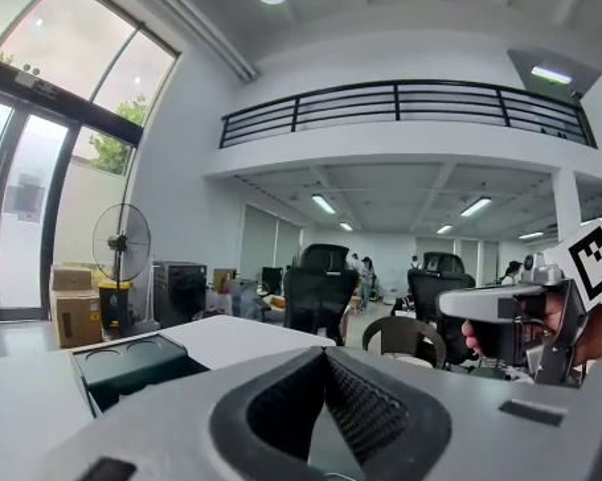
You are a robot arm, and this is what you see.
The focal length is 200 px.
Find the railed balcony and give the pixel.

(x=401, y=105)

